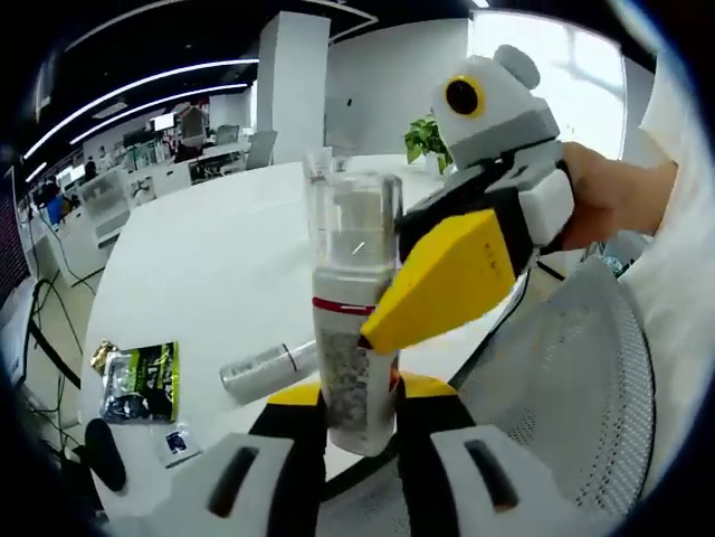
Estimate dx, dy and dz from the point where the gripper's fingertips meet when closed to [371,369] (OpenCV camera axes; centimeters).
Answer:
(0.6, -1.7, -5.1)

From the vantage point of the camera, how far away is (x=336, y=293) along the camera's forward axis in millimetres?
67

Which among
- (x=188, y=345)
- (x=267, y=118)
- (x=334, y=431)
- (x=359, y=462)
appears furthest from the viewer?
(x=267, y=118)

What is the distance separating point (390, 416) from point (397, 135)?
3033 millimetres

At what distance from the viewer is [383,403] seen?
0.259ft

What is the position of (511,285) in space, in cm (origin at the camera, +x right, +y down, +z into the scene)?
(4.6, 0.5, 6.2)

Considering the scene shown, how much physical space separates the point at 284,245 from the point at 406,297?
427mm

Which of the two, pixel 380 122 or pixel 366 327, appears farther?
pixel 380 122

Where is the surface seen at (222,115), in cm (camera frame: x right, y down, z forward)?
(-299.3, -331.5, 363.2)

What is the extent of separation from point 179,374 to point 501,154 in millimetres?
379

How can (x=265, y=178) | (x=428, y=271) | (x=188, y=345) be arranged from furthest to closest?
(x=265, y=178) > (x=188, y=345) > (x=428, y=271)

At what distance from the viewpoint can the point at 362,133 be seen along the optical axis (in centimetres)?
285.9

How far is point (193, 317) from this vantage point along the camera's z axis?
280 mm

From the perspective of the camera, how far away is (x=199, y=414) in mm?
173

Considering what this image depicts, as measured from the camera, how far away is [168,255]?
1.298 feet

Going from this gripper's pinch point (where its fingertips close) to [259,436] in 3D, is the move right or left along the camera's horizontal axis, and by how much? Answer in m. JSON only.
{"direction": "left", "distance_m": 0.029}

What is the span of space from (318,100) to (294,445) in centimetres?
331.1

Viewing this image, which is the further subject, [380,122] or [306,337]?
[380,122]

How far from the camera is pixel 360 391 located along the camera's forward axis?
75 millimetres

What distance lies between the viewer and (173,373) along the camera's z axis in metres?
0.201

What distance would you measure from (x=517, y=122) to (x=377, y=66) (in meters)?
3.352

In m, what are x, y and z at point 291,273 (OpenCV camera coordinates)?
(-0.117, 0.007, 0.379)

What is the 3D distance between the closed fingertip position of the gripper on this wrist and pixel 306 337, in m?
0.173

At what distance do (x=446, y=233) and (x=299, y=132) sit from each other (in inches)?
123.66

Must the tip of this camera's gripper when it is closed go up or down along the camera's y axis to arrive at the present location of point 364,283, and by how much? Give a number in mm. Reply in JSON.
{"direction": "up", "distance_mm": 47}

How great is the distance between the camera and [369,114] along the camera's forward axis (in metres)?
2.656

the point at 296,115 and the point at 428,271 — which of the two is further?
the point at 296,115
